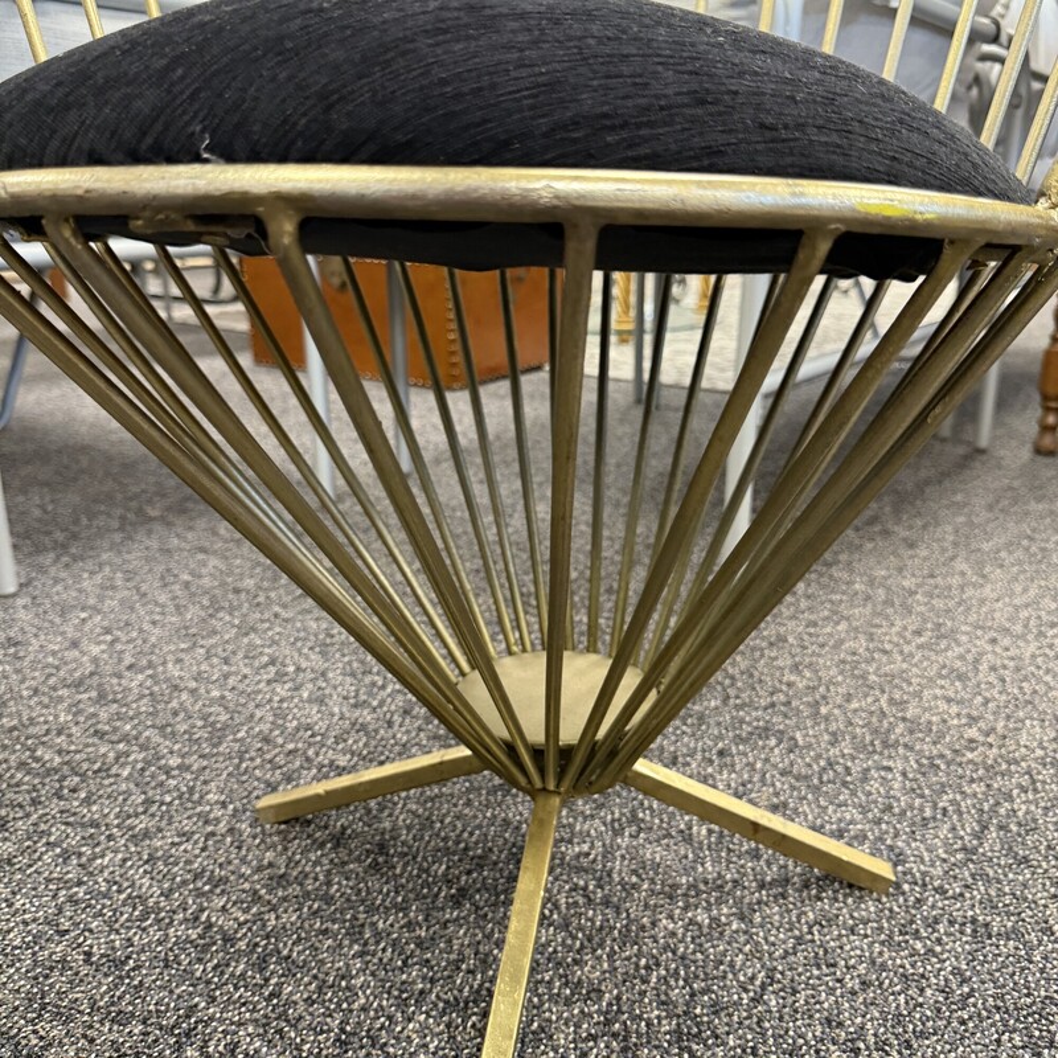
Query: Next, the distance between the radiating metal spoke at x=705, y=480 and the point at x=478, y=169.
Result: About 0.190 metres
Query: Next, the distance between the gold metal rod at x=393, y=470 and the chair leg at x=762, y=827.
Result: About 0.431 metres
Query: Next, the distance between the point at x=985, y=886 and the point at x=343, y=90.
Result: About 0.694 metres
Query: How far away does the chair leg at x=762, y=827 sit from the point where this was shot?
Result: About 0.973 metres
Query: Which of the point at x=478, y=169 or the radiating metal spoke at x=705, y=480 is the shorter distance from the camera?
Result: The point at x=478, y=169
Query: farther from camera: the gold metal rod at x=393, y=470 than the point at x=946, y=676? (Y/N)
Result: N
